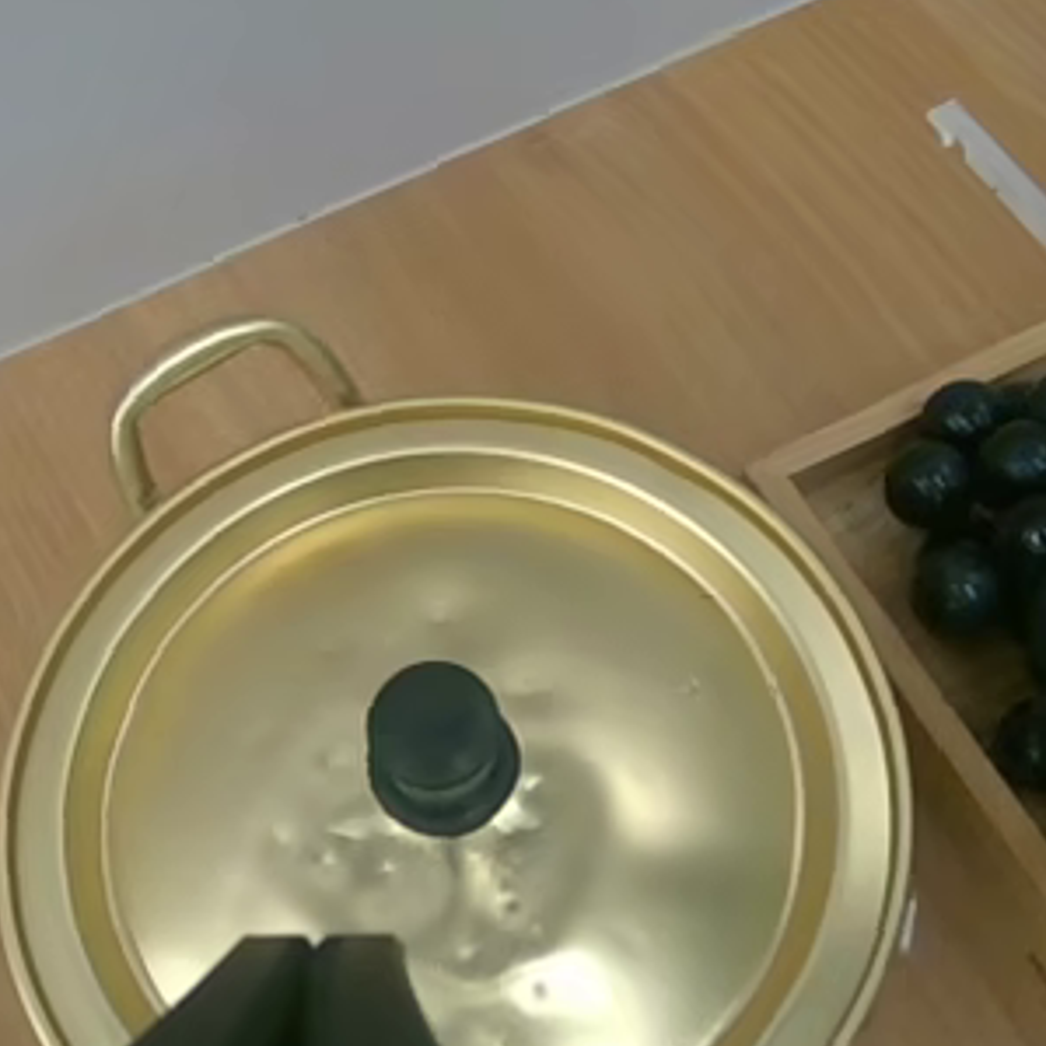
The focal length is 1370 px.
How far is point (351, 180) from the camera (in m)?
0.41
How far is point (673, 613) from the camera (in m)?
0.27
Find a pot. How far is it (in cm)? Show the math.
Position in the image: (582, 841)
Edges: (44, 662), (896, 937)
Apparent span = sqrt((896 - 44)^2 + (937 - 662)^2) = 895 px
Real span ≈ 17.0 cm
Distance = focal length * real span / apparent span = 1370 * 17.0 / 895 = 26.0 cm
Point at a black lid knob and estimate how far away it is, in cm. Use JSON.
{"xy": [442, 746], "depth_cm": 23.1}
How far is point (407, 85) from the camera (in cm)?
38.6
